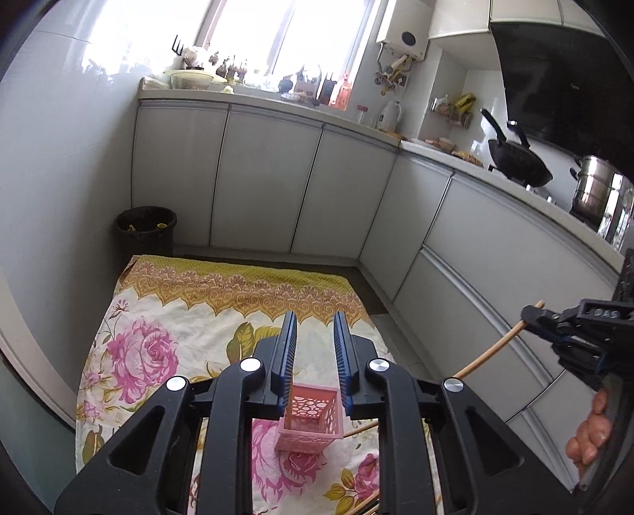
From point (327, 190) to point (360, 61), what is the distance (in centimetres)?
103.6

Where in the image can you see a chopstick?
(491, 349)

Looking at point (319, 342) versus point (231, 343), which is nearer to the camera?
point (231, 343)

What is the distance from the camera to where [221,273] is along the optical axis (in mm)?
564

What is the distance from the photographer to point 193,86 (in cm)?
83.2

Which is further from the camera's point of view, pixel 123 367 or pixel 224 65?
pixel 224 65

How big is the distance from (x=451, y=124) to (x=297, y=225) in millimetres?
1254

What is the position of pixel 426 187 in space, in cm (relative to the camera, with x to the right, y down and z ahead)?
(45.5, -29.8, 91.9)

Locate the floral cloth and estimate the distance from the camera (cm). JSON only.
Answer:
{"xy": [139, 357], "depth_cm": 31.5}

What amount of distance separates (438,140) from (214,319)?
1.601m

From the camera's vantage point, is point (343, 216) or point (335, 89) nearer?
point (343, 216)

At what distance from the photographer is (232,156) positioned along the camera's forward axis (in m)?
0.894

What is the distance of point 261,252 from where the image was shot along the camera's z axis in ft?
3.916

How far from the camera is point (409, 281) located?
3.261 feet

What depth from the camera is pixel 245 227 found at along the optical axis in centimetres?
108.9

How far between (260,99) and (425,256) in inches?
35.80

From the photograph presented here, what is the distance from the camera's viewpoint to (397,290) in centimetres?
106.4

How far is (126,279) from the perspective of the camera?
43.7 cm

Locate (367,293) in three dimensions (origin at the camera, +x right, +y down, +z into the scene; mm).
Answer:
(268, 182, 1268)
